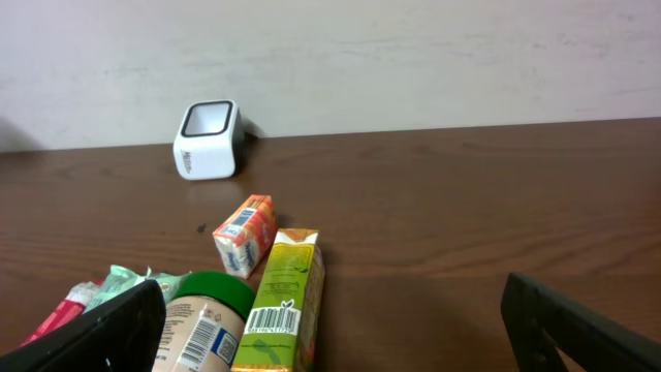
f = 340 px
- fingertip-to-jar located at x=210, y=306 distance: 0.16 metres.
